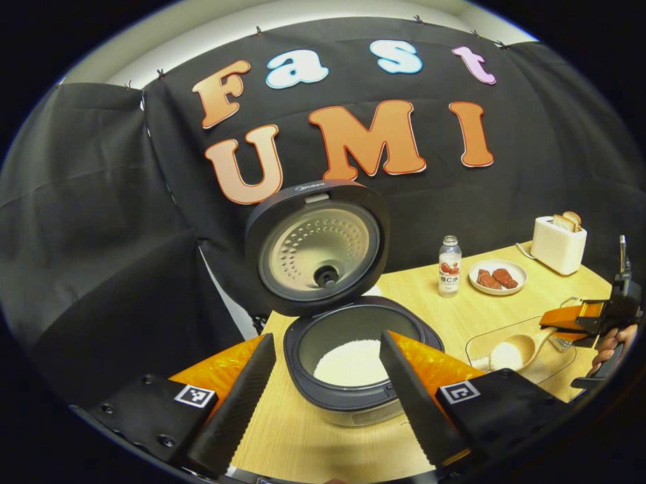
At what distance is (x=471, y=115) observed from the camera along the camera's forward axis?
21.30 inches

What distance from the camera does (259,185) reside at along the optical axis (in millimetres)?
782

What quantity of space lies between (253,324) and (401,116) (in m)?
1.324

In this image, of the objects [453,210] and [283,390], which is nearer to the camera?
[283,390]

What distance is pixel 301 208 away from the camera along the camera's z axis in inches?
11.26

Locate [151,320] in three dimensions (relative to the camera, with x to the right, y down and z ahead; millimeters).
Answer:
(-606, 315, 573)

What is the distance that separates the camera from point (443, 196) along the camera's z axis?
2.287 feet

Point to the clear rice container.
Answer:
[546,362]

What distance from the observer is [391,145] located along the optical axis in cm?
65.4

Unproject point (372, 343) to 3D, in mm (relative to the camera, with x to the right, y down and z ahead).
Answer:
(105, 244, 420)

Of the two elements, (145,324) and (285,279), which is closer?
(285,279)

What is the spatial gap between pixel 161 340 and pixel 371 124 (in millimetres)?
1136

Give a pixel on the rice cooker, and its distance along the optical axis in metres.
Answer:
(355, 359), 0.384 metres

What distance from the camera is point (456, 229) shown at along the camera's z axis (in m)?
0.738

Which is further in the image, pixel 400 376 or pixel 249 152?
pixel 249 152

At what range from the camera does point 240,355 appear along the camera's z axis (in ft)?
0.347

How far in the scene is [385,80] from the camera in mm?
547

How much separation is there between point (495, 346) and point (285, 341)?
0.457m

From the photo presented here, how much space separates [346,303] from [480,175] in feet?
2.285
